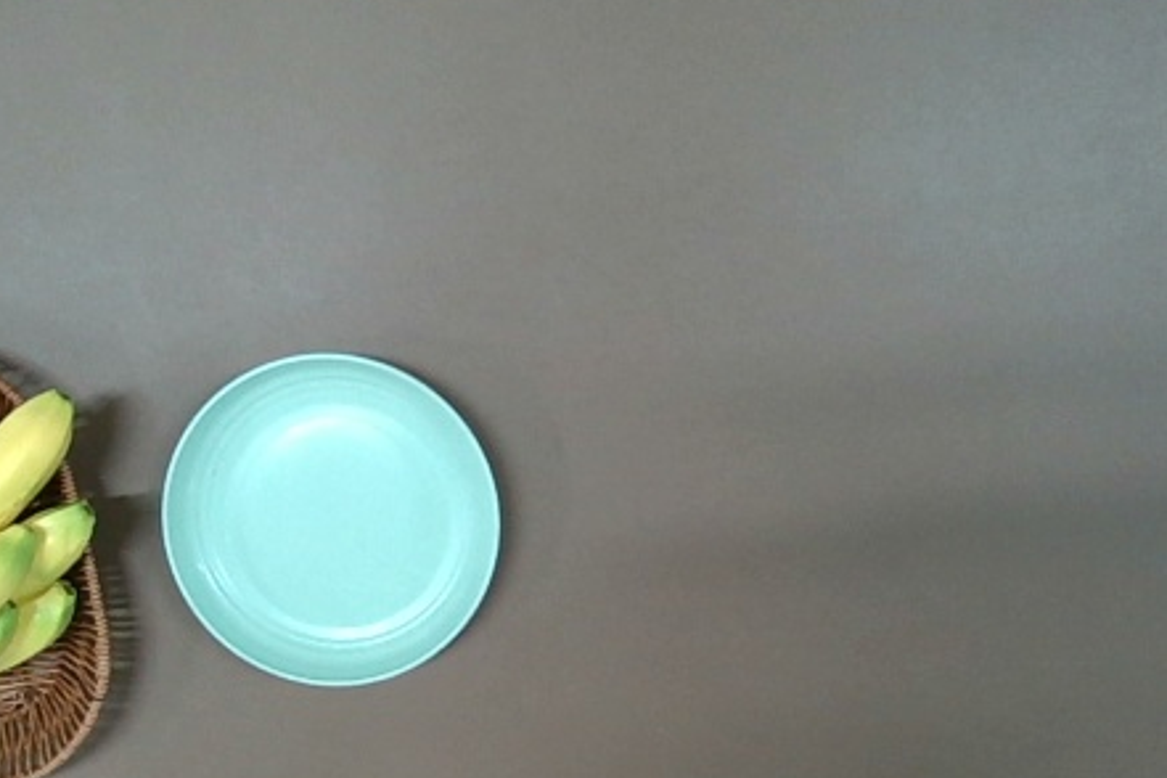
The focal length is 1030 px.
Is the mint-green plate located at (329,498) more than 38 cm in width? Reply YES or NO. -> NO
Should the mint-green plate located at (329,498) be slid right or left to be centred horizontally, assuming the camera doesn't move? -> right
